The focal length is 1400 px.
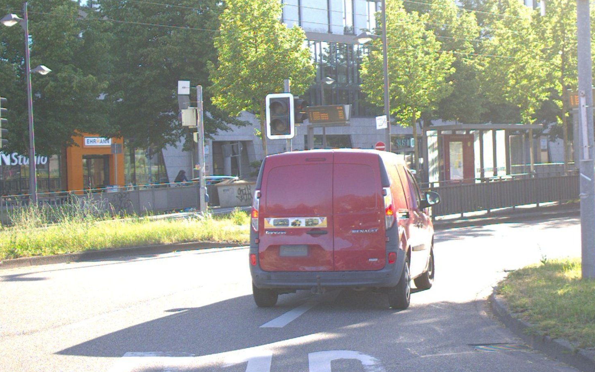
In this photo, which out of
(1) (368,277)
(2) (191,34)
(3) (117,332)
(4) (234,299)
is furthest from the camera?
(2) (191,34)

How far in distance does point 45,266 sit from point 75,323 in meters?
7.30

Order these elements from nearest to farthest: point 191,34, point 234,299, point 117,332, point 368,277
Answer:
point 117,332, point 368,277, point 234,299, point 191,34

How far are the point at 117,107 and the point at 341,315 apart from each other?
49.2 m

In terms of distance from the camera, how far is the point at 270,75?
47.7m

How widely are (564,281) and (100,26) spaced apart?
4168 centimetres

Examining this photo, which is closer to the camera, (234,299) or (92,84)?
(234,299)

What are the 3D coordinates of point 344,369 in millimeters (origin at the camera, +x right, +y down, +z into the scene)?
(374, 1444, 11108)

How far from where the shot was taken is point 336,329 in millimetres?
13789

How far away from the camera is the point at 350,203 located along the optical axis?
14742mm

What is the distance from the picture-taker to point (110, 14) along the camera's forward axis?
6500 centimetres

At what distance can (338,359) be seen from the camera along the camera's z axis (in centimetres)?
1168

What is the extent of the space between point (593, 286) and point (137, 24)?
1812 inches

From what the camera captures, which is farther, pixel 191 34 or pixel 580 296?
pixel 191 34

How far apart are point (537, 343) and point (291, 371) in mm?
2623

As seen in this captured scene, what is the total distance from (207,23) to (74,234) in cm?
3748

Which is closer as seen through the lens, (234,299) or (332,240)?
(332,240)

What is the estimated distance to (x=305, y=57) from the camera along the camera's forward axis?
48657mm

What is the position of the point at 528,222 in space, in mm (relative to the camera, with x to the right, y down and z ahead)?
(5840, 911, 35360)

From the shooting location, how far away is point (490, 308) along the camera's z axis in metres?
15.8

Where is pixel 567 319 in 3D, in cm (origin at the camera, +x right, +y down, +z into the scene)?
(246, 121, 1275)

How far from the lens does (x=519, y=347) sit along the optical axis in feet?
40.6

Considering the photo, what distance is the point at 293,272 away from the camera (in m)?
14.8
